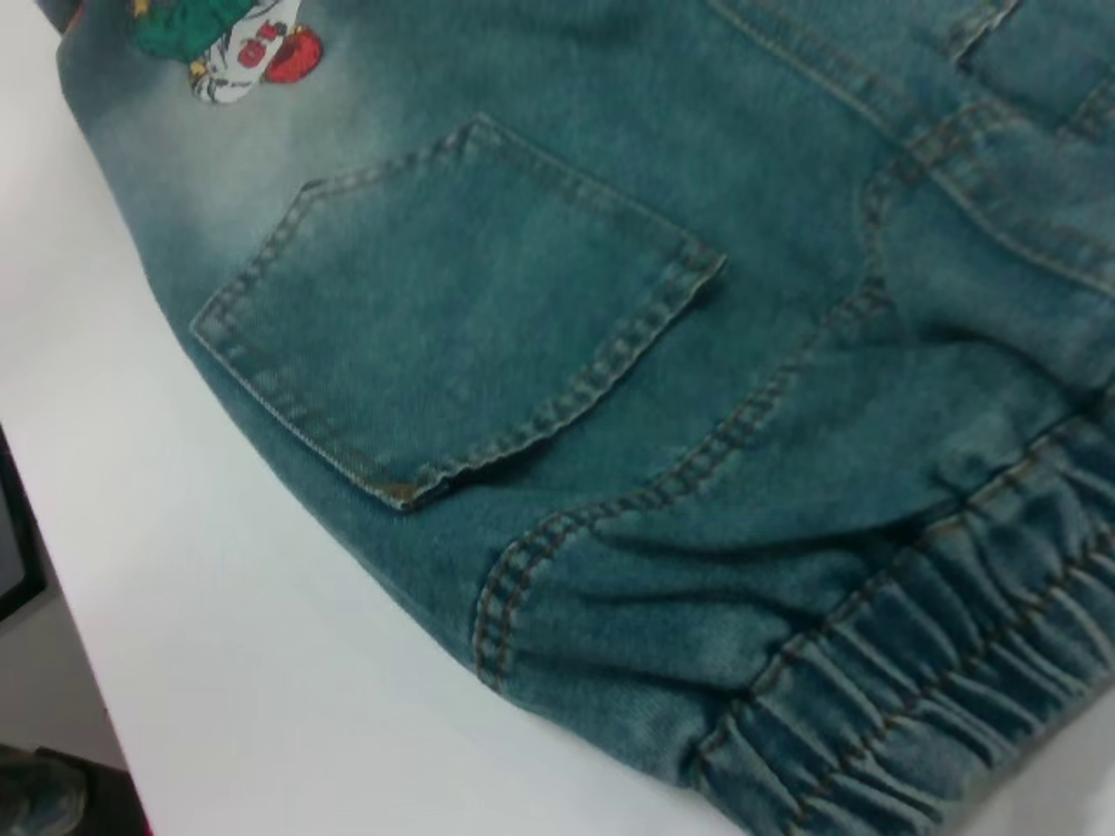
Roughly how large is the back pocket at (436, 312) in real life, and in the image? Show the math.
Physical span ≈ 11.8 cm
Edges: (317, 450), (564, 166)
Span in pixels = √((564 − 317)² + (450 − 166)²) = 376 px
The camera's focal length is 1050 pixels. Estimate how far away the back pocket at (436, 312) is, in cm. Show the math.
Distance = focal length × physical span / span in pixels = 1050 × 11.8 / 376 = 33.0 cm
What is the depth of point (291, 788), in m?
0.274
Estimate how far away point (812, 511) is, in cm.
24.4
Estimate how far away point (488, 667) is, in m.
0.256
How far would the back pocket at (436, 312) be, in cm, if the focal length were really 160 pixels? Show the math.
Distance = focal length × physical span / span in pixels = 160 × 11.8 / 376 = 5.0 cm
